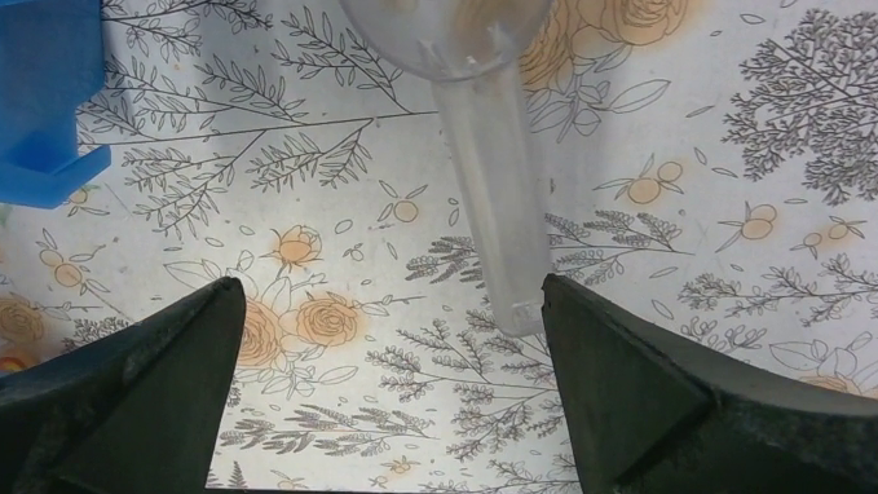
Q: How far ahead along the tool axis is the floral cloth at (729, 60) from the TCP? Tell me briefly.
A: Close to 7.7 cm.
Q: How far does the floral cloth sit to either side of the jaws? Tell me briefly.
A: Looks like 11.2 cm to the right.
